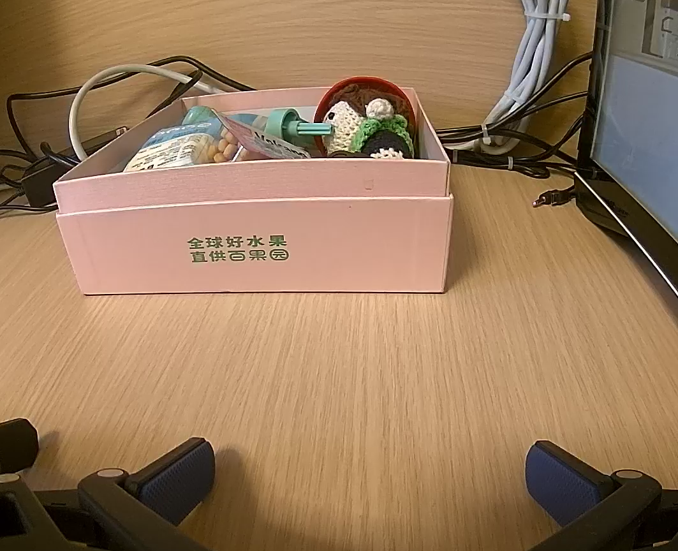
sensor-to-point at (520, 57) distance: 346 mm
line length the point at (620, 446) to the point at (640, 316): 96 mm
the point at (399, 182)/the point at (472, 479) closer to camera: the point at (472, 479)
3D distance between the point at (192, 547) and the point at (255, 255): 175 mm
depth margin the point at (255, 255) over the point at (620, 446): 84 mm
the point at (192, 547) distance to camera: 62 mm
